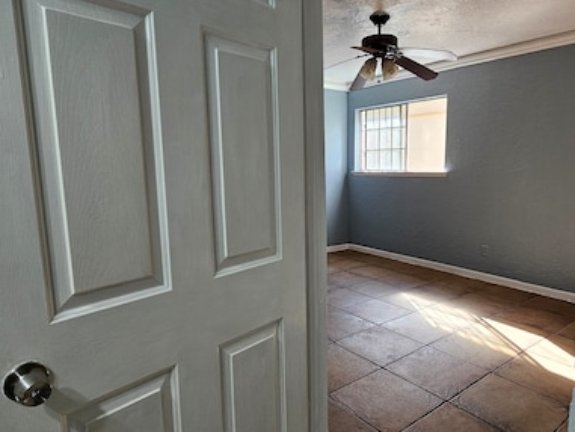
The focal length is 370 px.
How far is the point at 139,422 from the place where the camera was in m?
0.82

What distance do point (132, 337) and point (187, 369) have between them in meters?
0.17

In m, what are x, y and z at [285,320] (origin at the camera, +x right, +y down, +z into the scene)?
(0.00, 0.30, 1.08)

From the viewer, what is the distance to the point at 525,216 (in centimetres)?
351

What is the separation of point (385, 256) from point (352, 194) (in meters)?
1.05

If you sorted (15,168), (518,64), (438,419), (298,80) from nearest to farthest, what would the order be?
1. (15,168)
2. (298,80)
3. (438,419)
4. (518,64)

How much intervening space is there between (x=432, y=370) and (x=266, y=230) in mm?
1865

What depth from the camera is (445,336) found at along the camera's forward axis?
2.72 metres

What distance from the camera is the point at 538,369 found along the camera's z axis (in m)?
2.22

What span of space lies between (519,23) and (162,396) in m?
3.49

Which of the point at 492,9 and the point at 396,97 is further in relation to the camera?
the point at 396,97

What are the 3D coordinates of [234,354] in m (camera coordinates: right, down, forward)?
(-0.13, 0.35, 0.96)

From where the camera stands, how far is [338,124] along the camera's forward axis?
5.30 m

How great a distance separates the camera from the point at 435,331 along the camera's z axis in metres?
2.81

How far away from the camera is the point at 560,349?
2434 millimetres

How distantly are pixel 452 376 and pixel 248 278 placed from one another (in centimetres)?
186

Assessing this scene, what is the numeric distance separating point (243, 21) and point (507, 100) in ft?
11.6

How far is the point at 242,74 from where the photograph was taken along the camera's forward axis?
90cm

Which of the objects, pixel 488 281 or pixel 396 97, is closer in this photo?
pixel 488 281

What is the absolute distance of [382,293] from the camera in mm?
3707

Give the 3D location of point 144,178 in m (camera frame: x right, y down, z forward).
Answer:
(-0.28, -0.07, 0.77)

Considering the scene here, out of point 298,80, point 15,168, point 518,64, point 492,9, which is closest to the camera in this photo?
point 15,168
